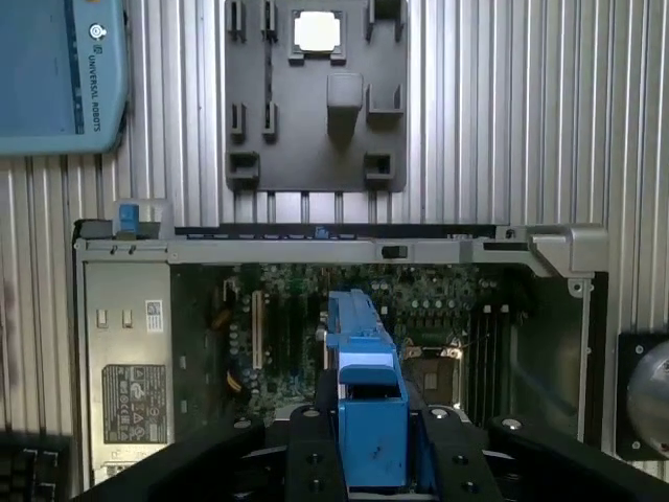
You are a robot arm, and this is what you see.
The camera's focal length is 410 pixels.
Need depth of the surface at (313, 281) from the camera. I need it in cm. 46.7
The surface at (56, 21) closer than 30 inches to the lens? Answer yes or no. yes
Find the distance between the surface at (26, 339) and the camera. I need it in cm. 48.9
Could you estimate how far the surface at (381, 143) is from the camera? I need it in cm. 47.3
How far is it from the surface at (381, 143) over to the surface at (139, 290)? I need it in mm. 301
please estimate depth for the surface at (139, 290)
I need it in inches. 12.4
